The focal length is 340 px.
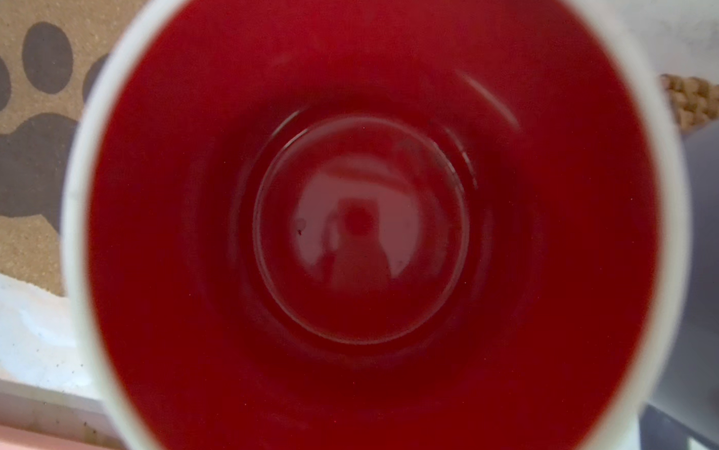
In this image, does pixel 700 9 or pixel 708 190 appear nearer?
pixel 708 190

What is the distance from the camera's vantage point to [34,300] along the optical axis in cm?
13.7

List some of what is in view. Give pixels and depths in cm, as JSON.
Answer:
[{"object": "tan woven coaster", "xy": [702, 102], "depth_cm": 12.9}]

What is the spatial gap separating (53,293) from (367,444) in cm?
14.1

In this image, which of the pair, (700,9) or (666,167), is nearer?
(666,167)

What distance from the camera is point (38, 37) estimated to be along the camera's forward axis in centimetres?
12.4

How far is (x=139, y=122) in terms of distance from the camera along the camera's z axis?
0.174 feet

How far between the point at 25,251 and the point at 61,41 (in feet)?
0.252

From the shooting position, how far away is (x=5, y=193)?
12.8 cm

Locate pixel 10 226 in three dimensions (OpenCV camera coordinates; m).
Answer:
(-0.138, 0.001, 0.130)

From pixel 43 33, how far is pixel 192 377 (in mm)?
143

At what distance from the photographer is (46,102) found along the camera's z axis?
0.126m

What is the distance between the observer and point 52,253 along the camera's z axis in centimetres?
13.0

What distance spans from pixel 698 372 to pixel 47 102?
207mm

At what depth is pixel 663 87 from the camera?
0.424 feet

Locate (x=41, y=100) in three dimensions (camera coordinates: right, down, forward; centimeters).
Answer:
(-12.2, -4.4, 12.6)

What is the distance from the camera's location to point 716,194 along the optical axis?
0.239 feet

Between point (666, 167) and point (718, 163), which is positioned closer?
point (666, 167)
